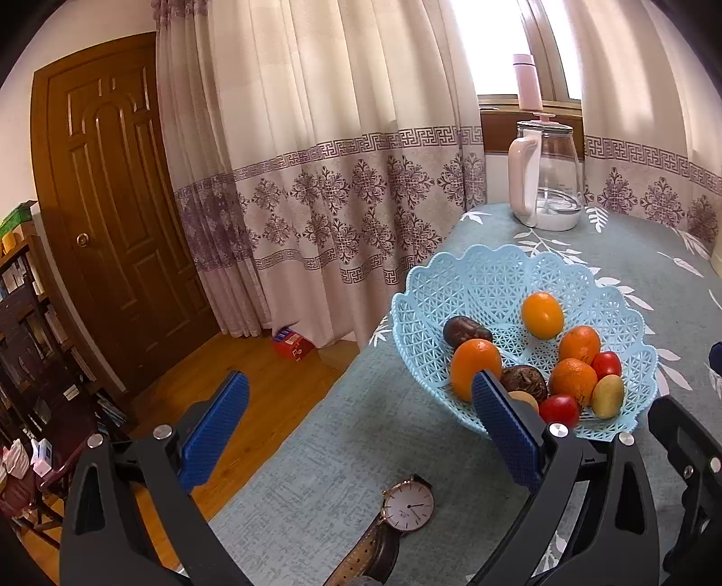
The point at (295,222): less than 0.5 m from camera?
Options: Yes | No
No

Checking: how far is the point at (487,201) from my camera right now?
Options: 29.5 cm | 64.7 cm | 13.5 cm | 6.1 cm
64.7 cm

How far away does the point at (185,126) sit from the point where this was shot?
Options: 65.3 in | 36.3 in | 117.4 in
36.3 in

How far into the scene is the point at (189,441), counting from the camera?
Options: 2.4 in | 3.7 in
2.4 in

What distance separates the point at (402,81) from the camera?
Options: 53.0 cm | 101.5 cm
53.0 cm

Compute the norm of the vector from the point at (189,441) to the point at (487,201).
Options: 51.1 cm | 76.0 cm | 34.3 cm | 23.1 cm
76.0 cm

